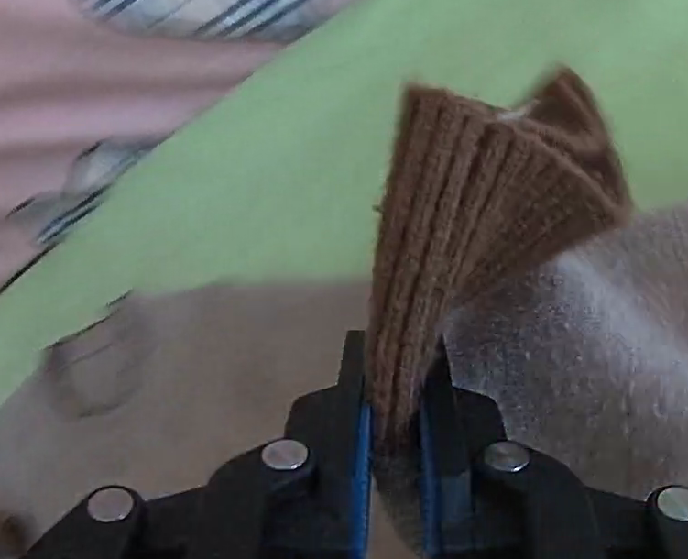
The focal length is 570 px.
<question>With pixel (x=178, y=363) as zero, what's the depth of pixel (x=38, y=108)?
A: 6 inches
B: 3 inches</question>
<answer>B</answer>
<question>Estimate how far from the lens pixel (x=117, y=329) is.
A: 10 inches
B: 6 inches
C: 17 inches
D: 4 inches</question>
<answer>C</answer>
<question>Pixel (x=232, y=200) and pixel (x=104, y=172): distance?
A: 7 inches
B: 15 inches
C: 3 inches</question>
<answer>A</answer>
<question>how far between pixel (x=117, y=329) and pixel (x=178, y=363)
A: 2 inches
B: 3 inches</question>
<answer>B</answer>
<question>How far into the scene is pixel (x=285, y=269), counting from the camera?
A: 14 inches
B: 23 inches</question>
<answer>A</answer>
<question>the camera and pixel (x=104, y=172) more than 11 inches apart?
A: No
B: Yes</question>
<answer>B</answer>
